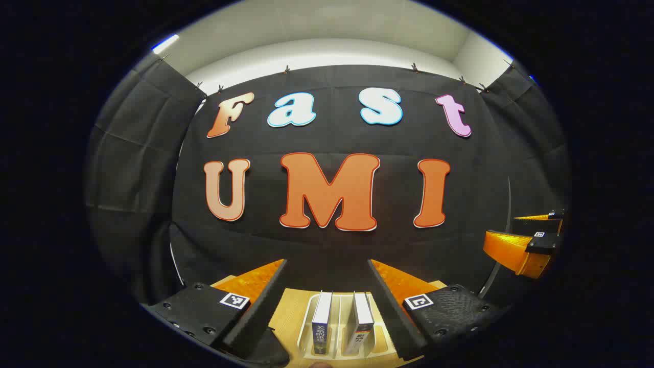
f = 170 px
> Based on this photo, what's the distance between point (364, 248) and point (377, 105) in cm? A rough figure will do. Use a full sentence.
The Euclidean distance from point (364, 248) to point (377, 105) measures 71 centimeters.
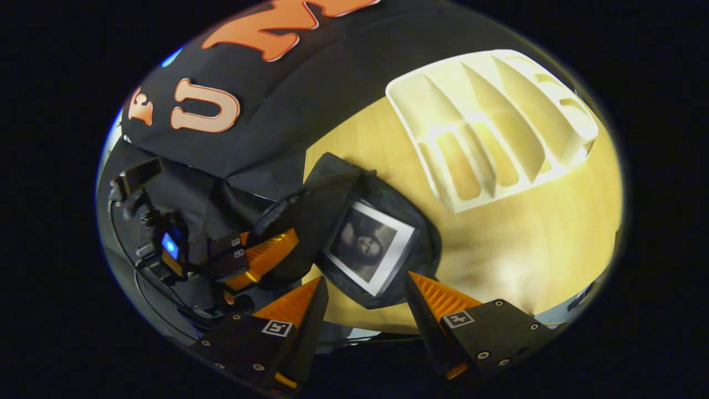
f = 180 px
> Based on this photo, what's the distance between the open schoolbag located at (383, 277) and point (412, 326) in cm? A rough figure will do. Use a full sentence.
The Euclidean distance from the open schoolbag located at (383, 277) to point (412, 326) measures 15 centimeters.
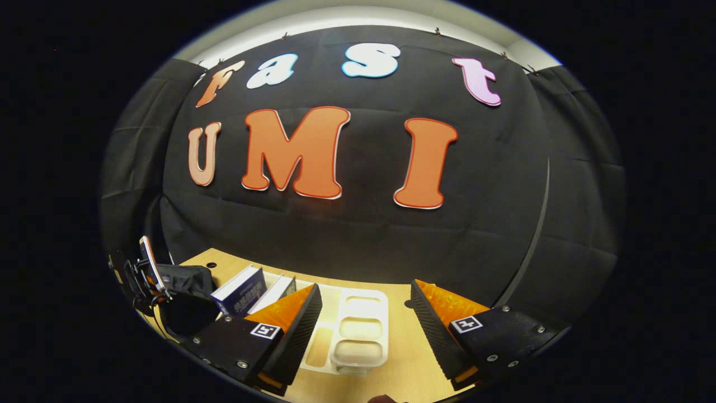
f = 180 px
> Based on this photo, what's the distance between the bookshelf located at (361, 331) and point (470, 309) in cm? A rough figure will do. Use a full sentence.
The Euclidean distance from the bookshelf located at (361, 331) to point (470, 309) measures 26 centimeters.
